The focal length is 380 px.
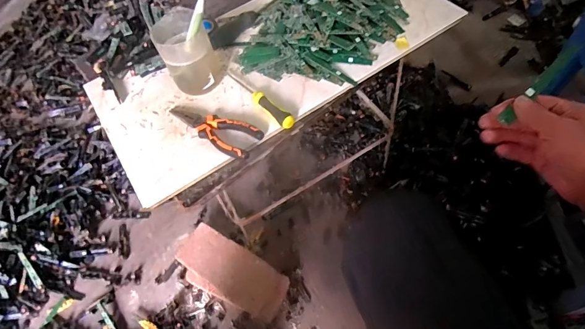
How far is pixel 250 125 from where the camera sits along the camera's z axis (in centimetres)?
52.8

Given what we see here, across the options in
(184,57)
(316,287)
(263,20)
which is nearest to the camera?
(184,57)

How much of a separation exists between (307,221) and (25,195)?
0.714 metres

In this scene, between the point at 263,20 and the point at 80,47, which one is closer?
the point at 263,20

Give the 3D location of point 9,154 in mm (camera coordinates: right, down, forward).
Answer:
(-791, -27, 1050)

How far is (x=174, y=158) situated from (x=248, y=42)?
9.33 inches

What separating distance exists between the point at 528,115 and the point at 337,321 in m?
0.579

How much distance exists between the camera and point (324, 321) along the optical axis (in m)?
0.794

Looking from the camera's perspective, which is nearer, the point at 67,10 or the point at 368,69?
the point at 368,69

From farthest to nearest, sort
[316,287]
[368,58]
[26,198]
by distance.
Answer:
[26,198], [316,287], [368,58]

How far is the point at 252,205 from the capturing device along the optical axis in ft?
3.157

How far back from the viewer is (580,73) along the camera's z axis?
24.69 inches

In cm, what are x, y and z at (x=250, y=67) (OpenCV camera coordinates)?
(-6.7, -15.3, 59.2)

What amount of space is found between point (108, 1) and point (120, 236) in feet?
3.010

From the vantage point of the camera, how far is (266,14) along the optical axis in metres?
0.655

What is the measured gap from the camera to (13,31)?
4.410 ft

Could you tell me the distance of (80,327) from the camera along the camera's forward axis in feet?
2.716

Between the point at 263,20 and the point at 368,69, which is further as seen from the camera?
the point at 263,20

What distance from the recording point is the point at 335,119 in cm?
105.1

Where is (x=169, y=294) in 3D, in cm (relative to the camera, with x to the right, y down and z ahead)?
(-28.0, 29.6, 85.7)

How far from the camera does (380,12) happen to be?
2.016ft

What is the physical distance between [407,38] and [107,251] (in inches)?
32.59

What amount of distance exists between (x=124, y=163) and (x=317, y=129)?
0.609 metres
